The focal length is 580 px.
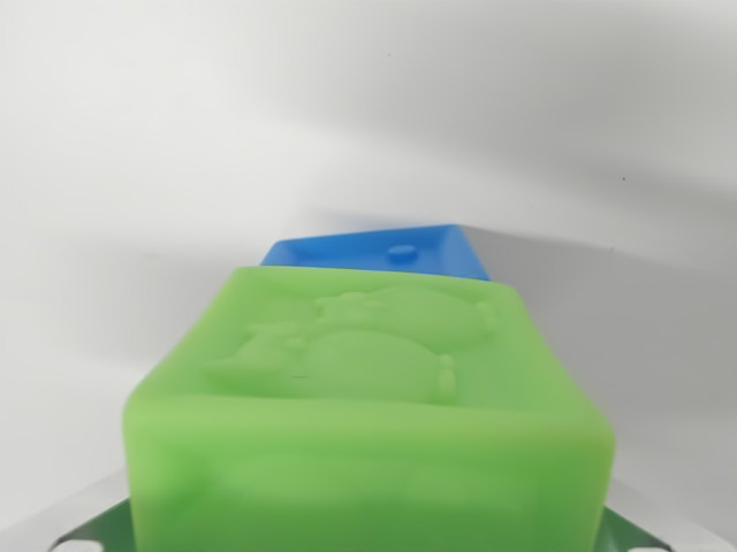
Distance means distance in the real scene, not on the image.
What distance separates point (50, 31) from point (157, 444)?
0.132 m

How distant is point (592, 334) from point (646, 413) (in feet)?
0.107

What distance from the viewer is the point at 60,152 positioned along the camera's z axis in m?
0.162

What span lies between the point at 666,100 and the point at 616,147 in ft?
0.055

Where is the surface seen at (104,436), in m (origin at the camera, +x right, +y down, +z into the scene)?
(-0.088, 0.051, 0.188)

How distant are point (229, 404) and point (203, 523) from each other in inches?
0.67

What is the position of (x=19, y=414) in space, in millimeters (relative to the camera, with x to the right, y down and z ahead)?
(-114, 43, 186)

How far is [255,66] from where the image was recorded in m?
0.154

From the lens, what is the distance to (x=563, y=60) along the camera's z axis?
0.152 metres

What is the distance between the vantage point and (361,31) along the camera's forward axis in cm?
15.1

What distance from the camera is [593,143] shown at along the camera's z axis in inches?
6.24

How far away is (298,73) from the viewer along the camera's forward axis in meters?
0.155

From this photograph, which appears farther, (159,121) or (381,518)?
(159,121)

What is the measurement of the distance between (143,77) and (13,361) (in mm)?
97

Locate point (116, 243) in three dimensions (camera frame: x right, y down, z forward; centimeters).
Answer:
(-7.5, -1.0, 16.9)

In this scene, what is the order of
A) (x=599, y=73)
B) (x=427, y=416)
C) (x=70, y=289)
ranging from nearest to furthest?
(x=427, y=416) < (x=599, y=73) < (x=70, y=289)

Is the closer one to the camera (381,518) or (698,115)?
(381,518)

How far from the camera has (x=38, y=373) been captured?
0.597ft

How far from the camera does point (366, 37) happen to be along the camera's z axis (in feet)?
0.497

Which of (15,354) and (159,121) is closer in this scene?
(159,121)

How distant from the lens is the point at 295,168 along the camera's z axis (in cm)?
16.2

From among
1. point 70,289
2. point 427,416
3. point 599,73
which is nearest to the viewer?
point 427,416
